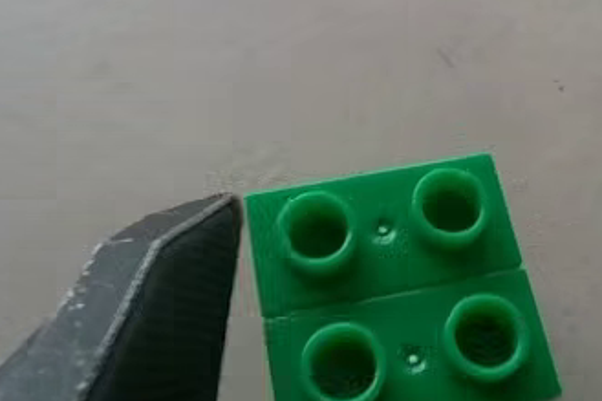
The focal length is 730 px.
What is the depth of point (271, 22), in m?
0.161
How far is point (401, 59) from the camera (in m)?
0.159
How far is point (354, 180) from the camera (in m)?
0.100
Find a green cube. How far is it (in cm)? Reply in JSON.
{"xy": [399, 310], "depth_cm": 9.4}
